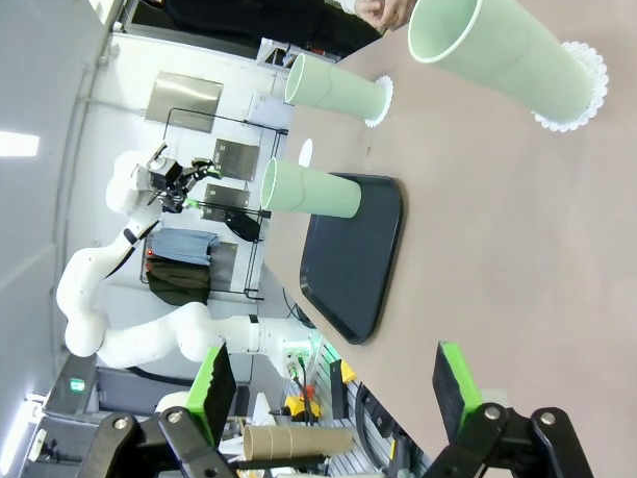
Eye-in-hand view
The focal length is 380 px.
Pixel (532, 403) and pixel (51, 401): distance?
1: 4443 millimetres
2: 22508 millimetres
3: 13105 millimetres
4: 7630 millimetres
1

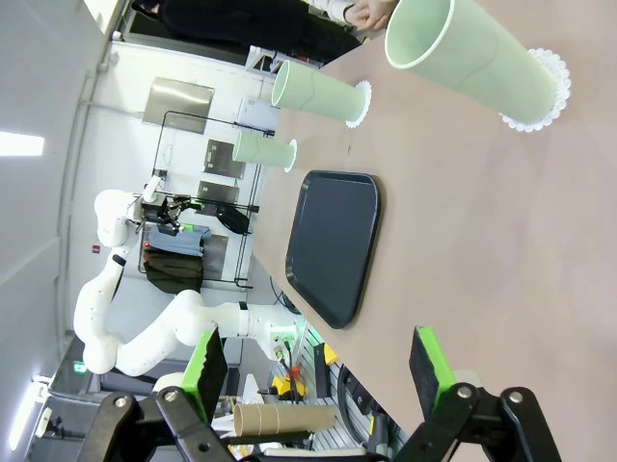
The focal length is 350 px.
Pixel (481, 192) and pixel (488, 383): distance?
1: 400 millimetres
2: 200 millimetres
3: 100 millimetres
2

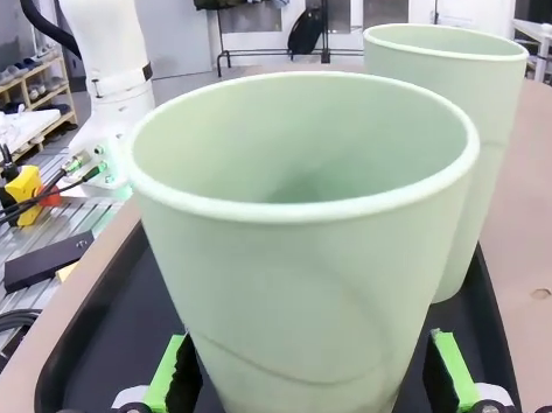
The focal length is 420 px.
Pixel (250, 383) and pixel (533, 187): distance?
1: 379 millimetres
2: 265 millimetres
1

